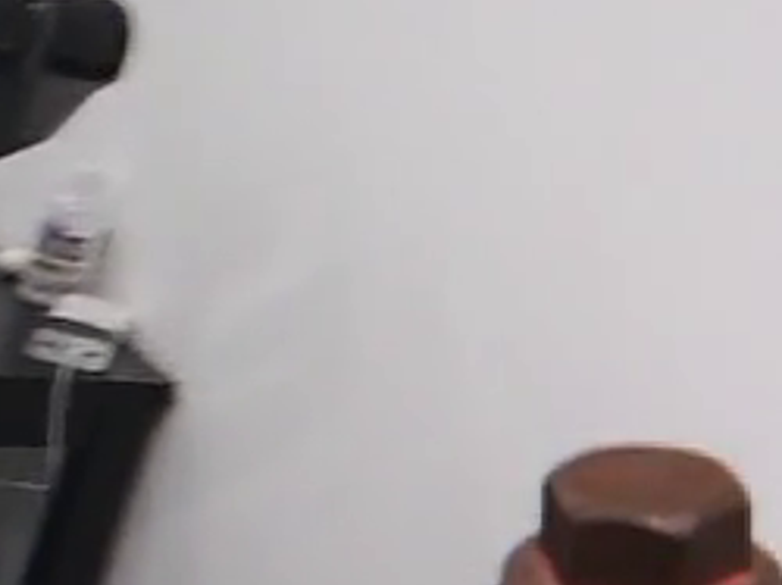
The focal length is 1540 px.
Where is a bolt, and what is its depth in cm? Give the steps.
Position in the image: (645, 523)
Opposite edges: (542, 527), (749, 527)
Size in the image = 749 - 542 = 207 px
Actual size ≈ 1.4 cm
Depth = focal length · actual size / size in the image = 1540 · 1.4 / 207 = 10.4 cm
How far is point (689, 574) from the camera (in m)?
0.102
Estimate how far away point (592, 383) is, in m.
1.058
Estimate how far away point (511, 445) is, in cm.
111.8
